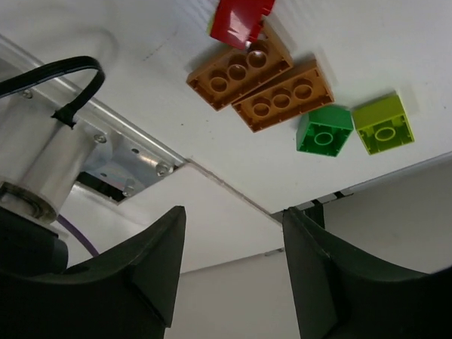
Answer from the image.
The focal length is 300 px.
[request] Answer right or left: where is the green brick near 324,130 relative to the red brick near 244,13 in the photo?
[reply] Right
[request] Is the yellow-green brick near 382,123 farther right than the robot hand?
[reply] Yes
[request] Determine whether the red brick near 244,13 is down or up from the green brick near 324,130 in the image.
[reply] Up
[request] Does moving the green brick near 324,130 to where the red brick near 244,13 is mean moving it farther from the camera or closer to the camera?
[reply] Closer
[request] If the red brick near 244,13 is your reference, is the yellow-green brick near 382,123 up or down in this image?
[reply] Down
